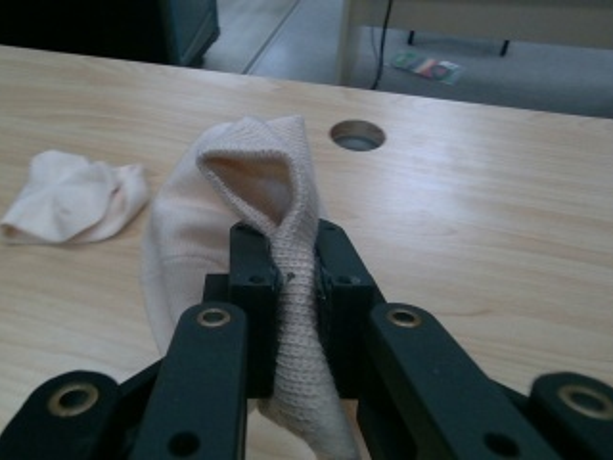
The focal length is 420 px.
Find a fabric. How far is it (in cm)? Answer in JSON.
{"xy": [83, 196], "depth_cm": 30.4}
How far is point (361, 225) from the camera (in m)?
0.297
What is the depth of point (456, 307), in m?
0.248
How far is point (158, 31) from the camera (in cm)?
132.1
